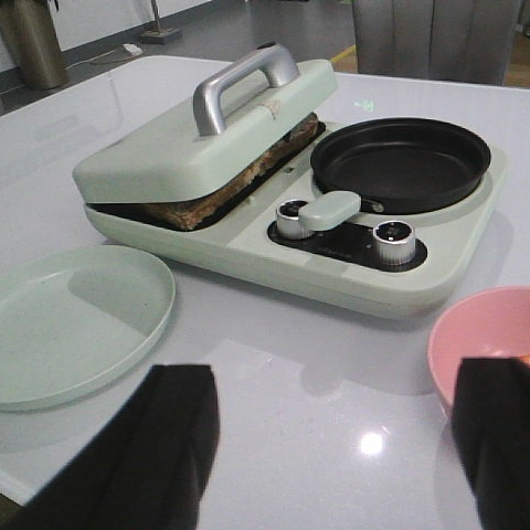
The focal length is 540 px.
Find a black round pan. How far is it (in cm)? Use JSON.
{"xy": [407, 165], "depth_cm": 53.2}
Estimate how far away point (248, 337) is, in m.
0.434
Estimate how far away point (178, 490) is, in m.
0.077
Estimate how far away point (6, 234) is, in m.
0.588
